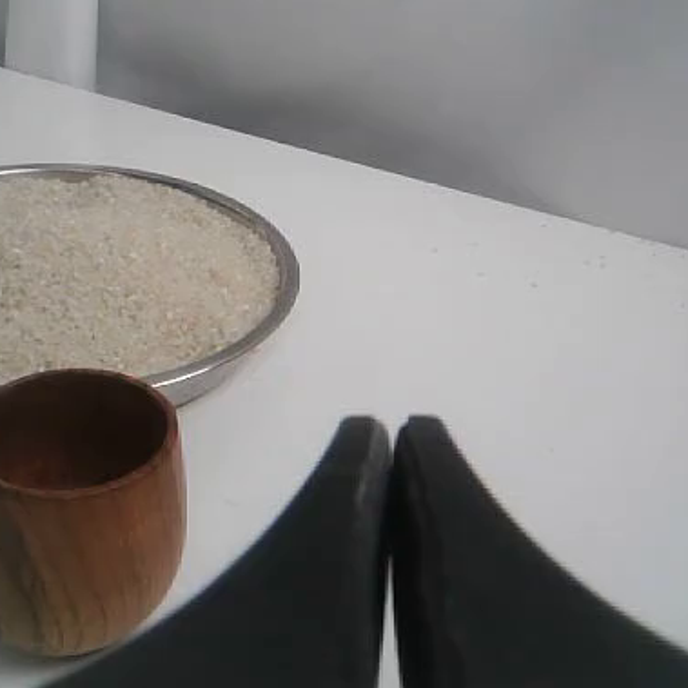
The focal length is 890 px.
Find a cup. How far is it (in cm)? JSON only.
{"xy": [68, 511], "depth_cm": 26.8}
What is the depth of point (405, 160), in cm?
78.2
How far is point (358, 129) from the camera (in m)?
0.785
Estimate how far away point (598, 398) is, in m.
0.499
